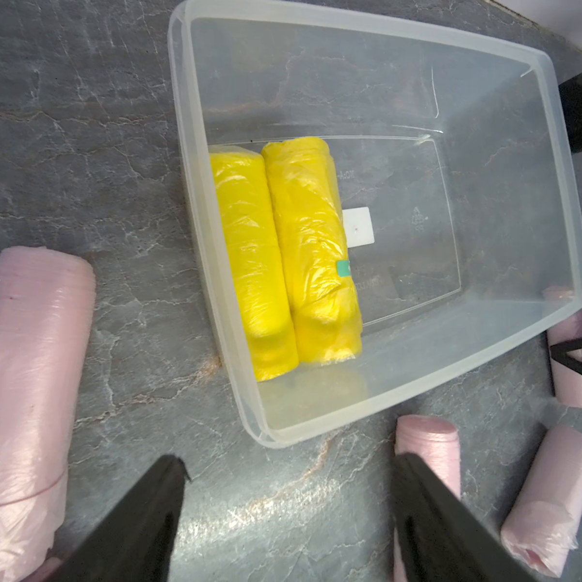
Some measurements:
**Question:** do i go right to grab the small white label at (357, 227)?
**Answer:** Yes

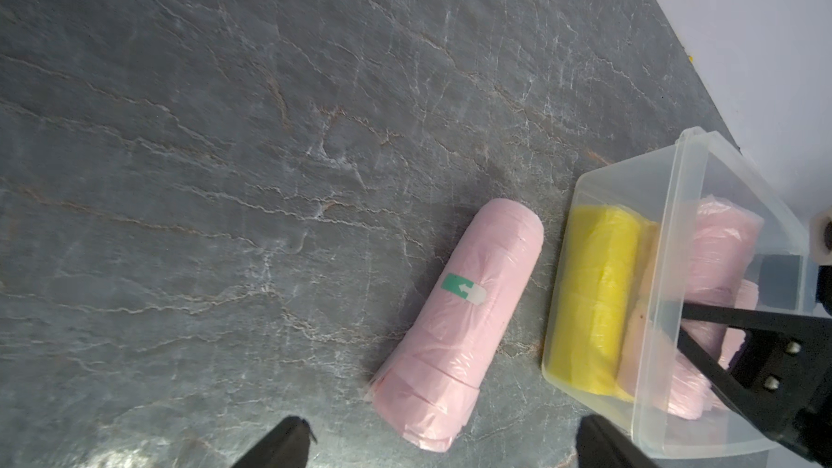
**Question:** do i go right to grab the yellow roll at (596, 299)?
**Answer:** Yes

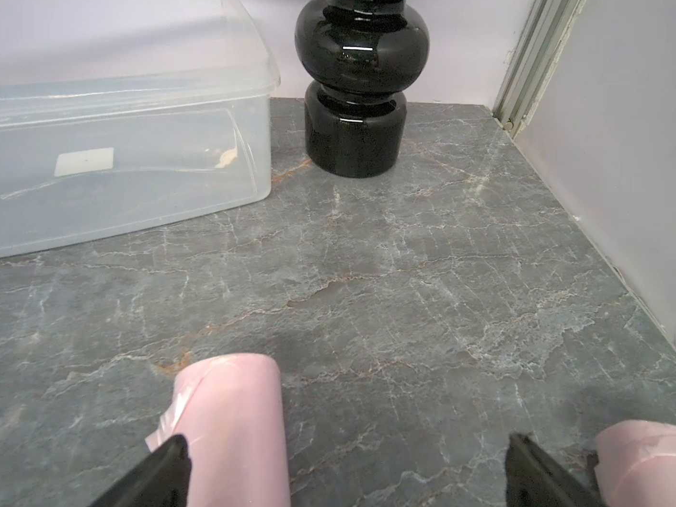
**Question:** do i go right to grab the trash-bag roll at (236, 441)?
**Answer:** No

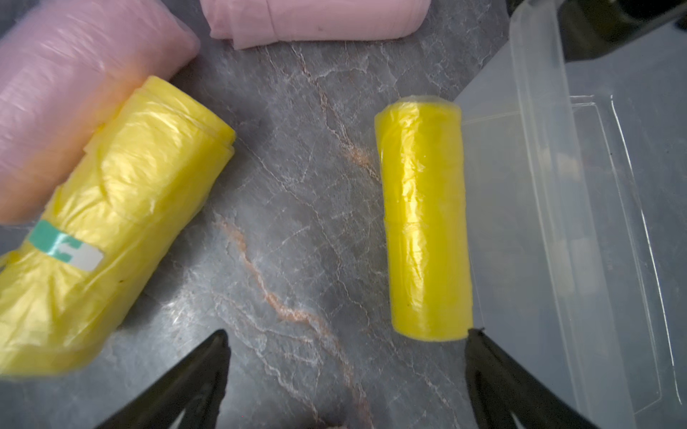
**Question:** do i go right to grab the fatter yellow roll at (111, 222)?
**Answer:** No

